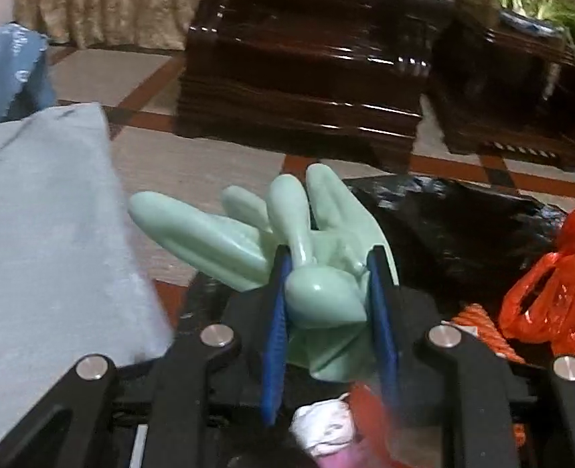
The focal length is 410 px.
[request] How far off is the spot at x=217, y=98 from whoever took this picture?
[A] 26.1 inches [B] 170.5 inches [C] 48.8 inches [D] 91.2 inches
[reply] C
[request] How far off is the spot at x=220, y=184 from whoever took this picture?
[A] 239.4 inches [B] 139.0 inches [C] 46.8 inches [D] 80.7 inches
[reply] C
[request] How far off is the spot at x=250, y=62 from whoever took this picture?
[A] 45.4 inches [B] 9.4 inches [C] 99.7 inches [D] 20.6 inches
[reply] A
